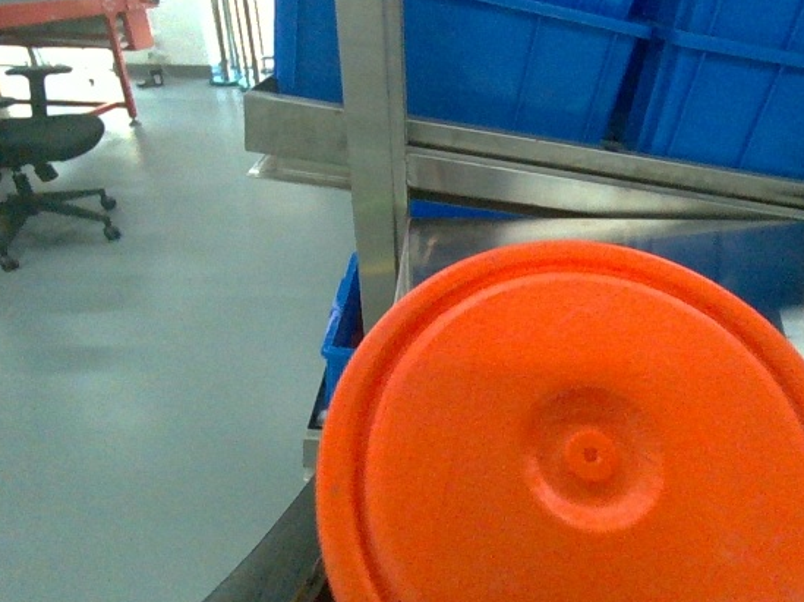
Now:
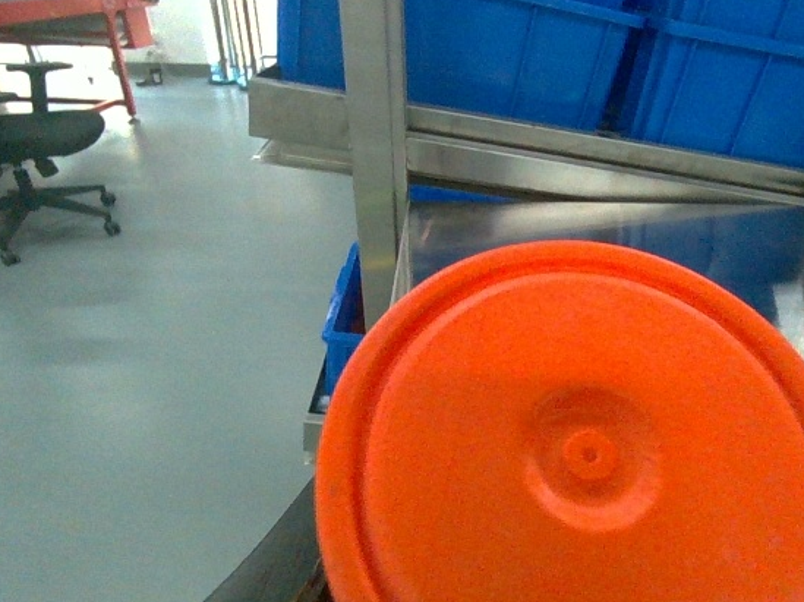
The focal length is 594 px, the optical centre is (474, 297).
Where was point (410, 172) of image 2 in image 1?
[411, 187]
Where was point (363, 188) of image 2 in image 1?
[362, 200]
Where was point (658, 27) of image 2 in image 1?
[665, 37]
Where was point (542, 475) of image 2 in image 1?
moved
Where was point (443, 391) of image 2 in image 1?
moved
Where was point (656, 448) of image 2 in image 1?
moved
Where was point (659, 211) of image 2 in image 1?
[666, 227]
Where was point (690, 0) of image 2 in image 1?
[699, 11]
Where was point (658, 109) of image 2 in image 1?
[665, 121]
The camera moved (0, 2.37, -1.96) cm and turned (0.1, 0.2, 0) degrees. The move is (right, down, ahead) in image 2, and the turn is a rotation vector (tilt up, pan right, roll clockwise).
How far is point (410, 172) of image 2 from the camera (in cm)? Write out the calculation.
In image 1: (411, 187)
Lens distortion: small
Without the rotation = (411, 187) rotated by (-0.1, -0.2, 0) degrees = (409, 188)
Disparity in y = 188 - 172 = 16 px
Pixels from centre = 188 - 297 = -109 px
Depth = (focal length * move down - pixels from centre * move ahead) / disparity = (594 * 2.37 - (-109) * (-1.96)) / 16 = (1407.78 - 213.64) / 16 = 1194.14 / 16 = 74.6 cm
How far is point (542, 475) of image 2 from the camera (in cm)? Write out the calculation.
In image 1: it moved, so can't triangulate
Depth ≈ 6.8 cm
